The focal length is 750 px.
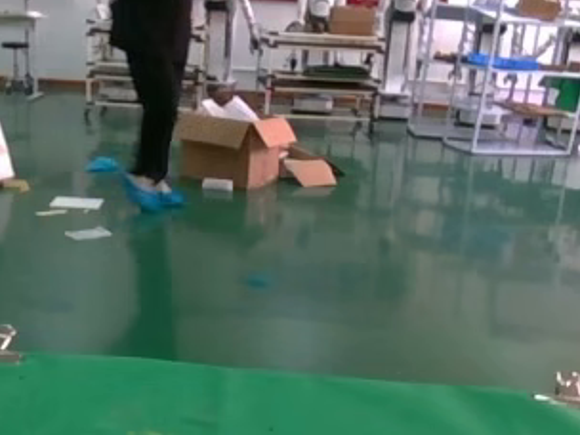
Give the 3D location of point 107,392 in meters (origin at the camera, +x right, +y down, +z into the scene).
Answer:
(-0.174, 0.167, 0.701)

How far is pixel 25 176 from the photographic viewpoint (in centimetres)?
439.2

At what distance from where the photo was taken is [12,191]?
4.081 meters

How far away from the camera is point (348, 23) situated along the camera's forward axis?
22.998 ft

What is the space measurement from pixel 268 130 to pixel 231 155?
0.274 meters

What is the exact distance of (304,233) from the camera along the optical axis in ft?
12.680

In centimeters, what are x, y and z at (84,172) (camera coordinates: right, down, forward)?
(-128.9, -28.1, 462.9)

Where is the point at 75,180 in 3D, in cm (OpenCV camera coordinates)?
(-128.4, -22.2, 440.4)

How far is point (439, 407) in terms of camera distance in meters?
0.730

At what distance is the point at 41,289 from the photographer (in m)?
2.854

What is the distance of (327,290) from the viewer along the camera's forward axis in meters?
3.174

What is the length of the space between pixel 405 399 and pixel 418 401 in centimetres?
1.3

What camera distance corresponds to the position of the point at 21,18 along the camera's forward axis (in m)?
7.008

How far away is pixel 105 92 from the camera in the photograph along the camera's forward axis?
685.0 cm

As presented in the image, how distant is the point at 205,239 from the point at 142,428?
301.4 centimetres
